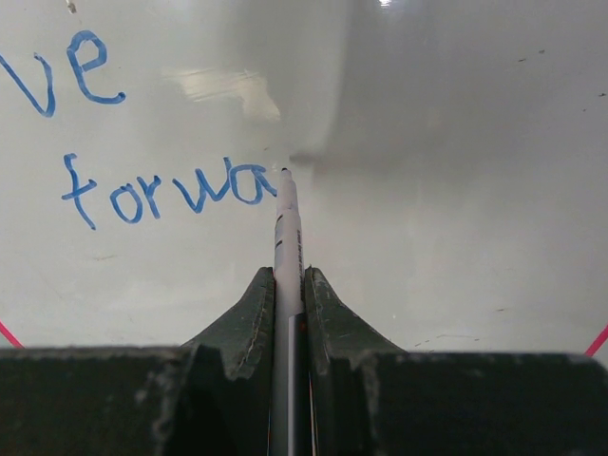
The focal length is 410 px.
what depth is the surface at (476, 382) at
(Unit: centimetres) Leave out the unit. 3.3
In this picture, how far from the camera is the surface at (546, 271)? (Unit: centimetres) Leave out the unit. 23.7
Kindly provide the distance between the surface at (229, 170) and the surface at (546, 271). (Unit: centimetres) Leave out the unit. 18.8
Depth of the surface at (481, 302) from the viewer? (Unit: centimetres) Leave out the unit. 25.6
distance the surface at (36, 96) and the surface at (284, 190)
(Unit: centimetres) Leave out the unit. 11.4
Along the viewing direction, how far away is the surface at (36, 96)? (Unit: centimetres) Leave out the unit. 17.1
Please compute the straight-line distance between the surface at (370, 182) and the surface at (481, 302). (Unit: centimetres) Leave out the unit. 11.9
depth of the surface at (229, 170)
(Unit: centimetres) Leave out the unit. 19.5
